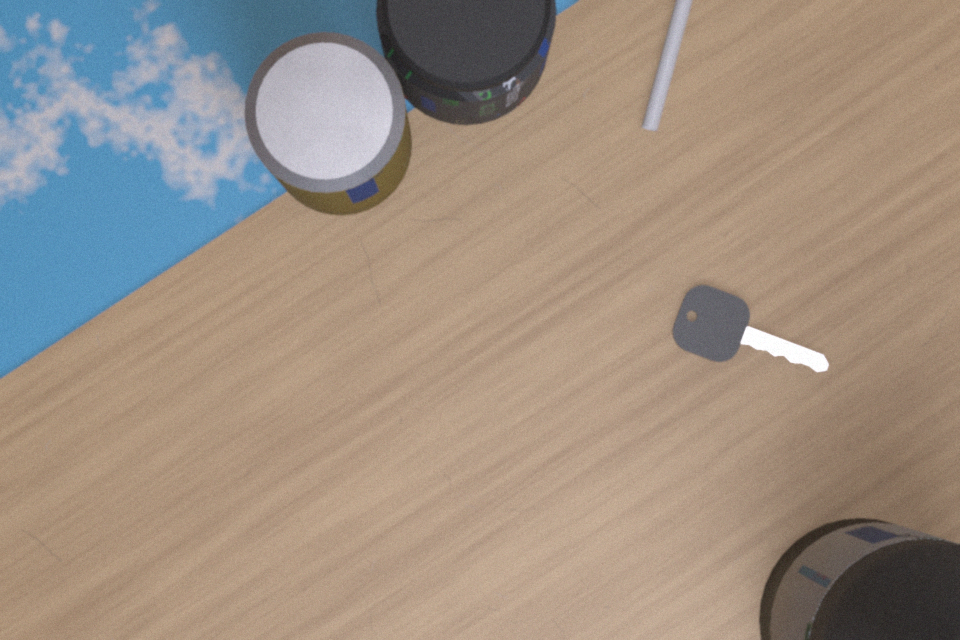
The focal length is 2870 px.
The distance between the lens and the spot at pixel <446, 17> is 962 mm.
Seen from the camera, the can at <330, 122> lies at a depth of 941 mm.
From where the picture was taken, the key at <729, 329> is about 1071 mm away.
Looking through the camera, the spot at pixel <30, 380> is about 1073 mm away.
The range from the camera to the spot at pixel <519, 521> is 1072 mm.
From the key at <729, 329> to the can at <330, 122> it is 204 mm.
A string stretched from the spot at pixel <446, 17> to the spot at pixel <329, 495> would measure 205 mm.
